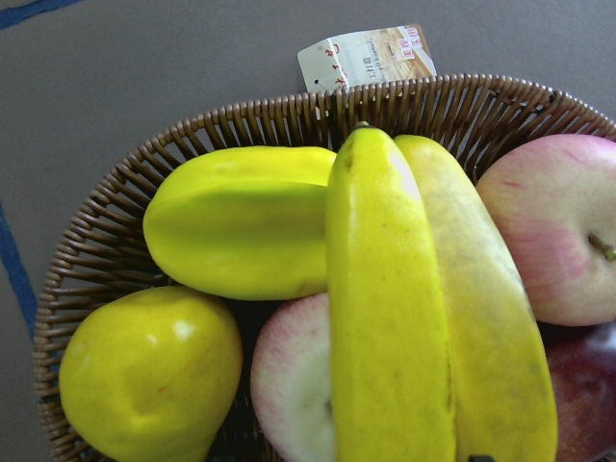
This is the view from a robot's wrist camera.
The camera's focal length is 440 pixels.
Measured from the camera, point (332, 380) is 13.8 cm away.
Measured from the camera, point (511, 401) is 14.8 cm away.
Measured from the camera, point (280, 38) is 25.1 cm away.
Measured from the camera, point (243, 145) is 21.4 cm away.
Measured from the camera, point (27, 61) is 24.3 cm away.
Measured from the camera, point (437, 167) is 18.0 cm away.
